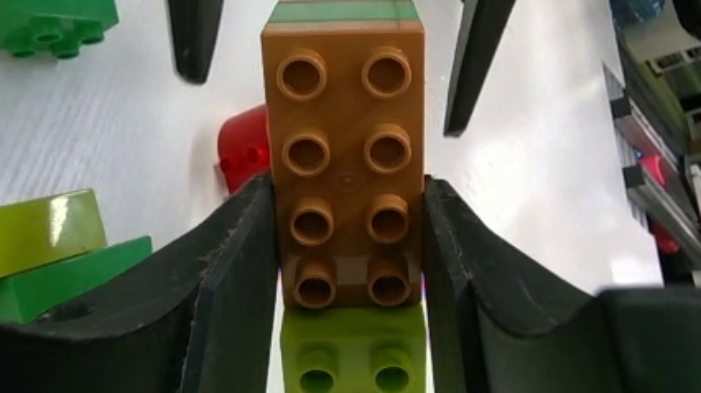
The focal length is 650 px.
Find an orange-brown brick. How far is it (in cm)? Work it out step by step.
Pixel: (339, 48)
Edge pixels: (271, 150), (422, 145)
Apparent size = sqrt((422 - 271)**2 + (150 - 145)**2) = 151 px
Physical size ~ 3.1 cm
Distance = focal length * physical size / apparent size = 650 * 3.1 / 151 = 13.3 cm
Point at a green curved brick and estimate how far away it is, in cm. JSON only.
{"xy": [15, 7], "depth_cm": 20.0}
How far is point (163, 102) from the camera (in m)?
0.28
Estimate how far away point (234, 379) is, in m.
0.10
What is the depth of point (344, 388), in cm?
14.2
